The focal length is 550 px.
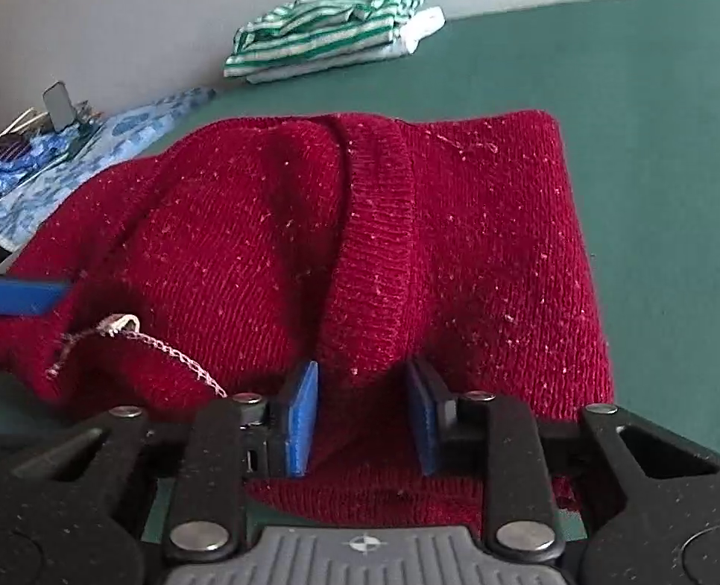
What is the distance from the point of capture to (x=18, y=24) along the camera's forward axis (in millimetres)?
975

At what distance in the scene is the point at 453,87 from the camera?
1.552ft

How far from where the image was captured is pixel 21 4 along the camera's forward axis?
0.935 meters

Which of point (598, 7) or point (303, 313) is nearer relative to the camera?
point (303, 313)

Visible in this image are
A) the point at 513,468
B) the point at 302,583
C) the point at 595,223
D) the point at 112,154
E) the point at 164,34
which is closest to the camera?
the point at 302,583

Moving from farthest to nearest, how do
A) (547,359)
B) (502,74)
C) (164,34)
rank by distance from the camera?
(164,34), (502,74), (547,359)

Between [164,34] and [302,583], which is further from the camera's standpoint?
[164,34]

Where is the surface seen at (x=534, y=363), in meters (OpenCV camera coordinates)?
(0.039, 0.017, 0.121)

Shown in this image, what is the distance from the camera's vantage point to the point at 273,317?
137mm

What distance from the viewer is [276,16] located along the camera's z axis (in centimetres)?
65.2

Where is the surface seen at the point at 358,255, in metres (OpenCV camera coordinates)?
(0.000, -0.009, 0.130)

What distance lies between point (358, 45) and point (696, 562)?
601mm

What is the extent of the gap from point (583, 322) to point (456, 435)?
5.1cm

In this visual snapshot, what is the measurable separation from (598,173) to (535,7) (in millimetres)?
465

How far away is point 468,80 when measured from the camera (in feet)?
1.557

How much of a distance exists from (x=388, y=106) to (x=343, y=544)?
18.29 inches

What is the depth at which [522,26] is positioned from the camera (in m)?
0.577

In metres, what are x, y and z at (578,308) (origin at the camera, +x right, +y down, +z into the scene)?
(0.052, 0.004, 0.125)

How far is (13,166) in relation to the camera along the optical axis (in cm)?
80.3

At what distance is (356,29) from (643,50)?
308 millimetres

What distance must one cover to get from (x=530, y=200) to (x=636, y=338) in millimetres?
97

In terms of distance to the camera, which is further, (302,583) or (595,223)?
(595,223)

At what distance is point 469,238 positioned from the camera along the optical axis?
0.137m
